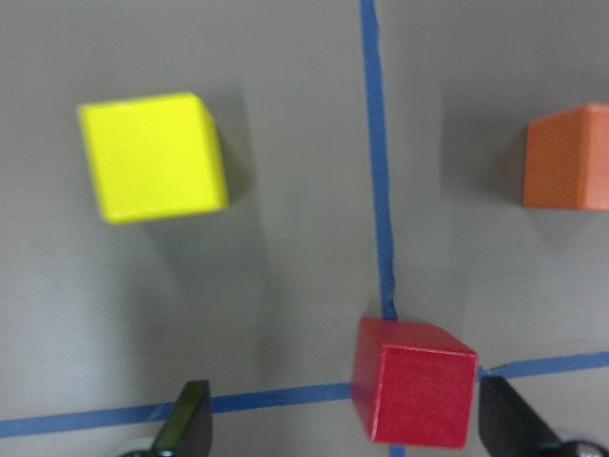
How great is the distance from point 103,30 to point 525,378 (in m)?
0.311

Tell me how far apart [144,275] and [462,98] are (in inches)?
8.05

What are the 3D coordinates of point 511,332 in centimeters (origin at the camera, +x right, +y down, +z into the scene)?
(12.3, 6.2, 26.5)

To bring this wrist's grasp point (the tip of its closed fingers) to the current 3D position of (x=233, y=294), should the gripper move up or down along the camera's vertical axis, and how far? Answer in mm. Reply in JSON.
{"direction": "up", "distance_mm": 21}

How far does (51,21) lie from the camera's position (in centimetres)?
22.8

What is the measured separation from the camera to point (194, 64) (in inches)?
9.29

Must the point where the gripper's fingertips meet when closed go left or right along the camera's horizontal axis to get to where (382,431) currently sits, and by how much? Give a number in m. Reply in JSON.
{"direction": "right", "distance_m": 0.023}

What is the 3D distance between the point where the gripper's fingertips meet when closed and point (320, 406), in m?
0.108

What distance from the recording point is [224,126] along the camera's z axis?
23.9 centimetres

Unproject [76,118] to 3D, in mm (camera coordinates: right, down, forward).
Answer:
(-122, -59, 234)

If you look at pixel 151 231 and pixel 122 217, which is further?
pixel 151 231

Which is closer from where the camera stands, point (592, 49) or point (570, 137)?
point (570, 137)

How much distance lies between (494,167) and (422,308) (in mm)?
92

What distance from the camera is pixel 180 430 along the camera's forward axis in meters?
0.116

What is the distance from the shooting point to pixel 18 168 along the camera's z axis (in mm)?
233

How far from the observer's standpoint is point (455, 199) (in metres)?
0.255

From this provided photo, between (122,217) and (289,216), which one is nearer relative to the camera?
(122,217)

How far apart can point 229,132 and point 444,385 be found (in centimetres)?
16.9

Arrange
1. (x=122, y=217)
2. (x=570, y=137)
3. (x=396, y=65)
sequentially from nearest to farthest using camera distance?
(x=122, y=217)
(x=570, y=137)
(x=396, y=65)

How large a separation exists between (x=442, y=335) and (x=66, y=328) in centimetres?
20.5

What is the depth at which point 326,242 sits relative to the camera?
0.821 feet

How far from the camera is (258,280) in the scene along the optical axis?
24.9cm

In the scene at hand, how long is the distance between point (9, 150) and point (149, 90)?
80mm

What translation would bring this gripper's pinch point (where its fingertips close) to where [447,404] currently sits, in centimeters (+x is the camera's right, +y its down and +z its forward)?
(5.6, 2.7, 5.3)

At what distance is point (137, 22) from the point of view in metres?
0.232

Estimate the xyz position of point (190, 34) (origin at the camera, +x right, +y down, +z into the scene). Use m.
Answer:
(-0.062, -0.104, 0.235)

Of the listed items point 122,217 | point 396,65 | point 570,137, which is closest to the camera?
point 122,217
